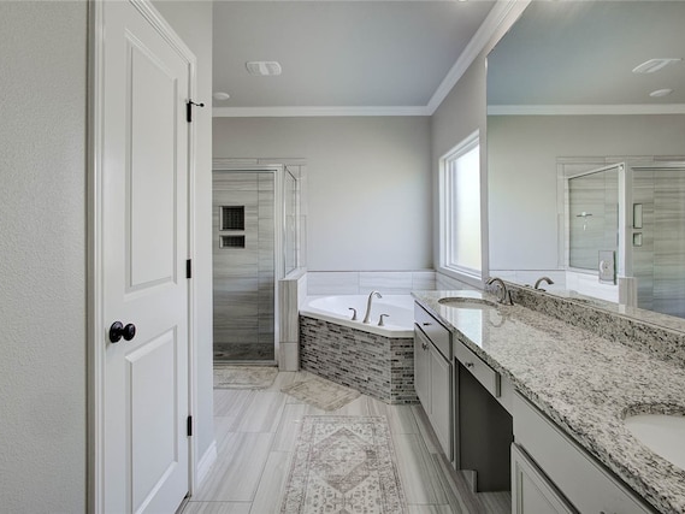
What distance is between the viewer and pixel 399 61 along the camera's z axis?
9.98ft

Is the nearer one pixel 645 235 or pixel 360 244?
pixel 645 235

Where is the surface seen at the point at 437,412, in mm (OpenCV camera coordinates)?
(500, 820, 1932)

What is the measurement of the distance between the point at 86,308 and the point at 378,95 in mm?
3442

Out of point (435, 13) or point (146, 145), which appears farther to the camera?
point (435, 13)

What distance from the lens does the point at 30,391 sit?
82 centimetres

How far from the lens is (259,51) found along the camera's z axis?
286 cm

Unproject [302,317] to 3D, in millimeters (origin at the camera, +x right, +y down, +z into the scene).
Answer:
(-366, 550, 3316)

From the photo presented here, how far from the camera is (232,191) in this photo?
3825mm

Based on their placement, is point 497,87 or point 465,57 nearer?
point 497,87

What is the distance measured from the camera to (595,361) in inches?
45.0

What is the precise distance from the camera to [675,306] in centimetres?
120

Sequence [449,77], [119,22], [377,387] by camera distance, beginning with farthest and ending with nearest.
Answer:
[449,77], [377,387], [119,22]

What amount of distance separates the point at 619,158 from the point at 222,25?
2.53m

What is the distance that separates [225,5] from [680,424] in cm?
290

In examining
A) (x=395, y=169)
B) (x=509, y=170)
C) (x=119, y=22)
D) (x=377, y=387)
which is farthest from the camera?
(x=395, y=169)

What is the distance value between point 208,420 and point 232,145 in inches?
125

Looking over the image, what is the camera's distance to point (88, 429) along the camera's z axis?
3.32 feet

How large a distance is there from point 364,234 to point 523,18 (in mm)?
2489

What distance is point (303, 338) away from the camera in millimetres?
3316

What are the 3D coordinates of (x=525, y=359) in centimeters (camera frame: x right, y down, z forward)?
(57, 32, 116)

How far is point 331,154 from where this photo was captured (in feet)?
13.6

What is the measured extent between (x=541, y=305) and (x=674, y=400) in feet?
3.50
